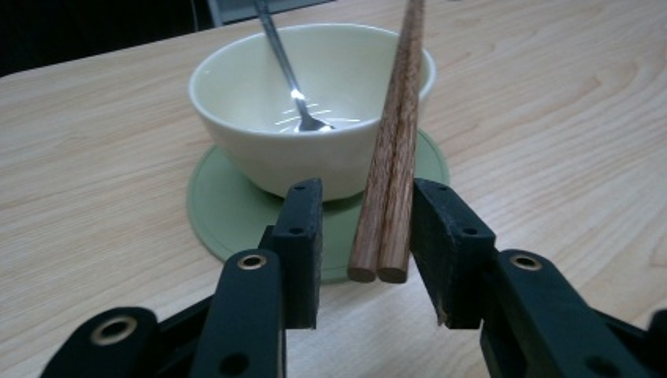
[INFO] deeper of the spot at pixel (30, 37) and the spot at pixel (595, 304): The spot at pixel (30, 37)
[INFO] farther one between the spot at pixel (27, 240) and the spot at pixel (222, 14): The spot at pixel (222, 14)
[INFO] depth of the spot at pixel (324, 18): 43.1cm
[INFO] estimated depth of the spot at pixel (488, 115): 25.6cm
[INFO] depth at the spot at pixel (29, 295): 16.6cm
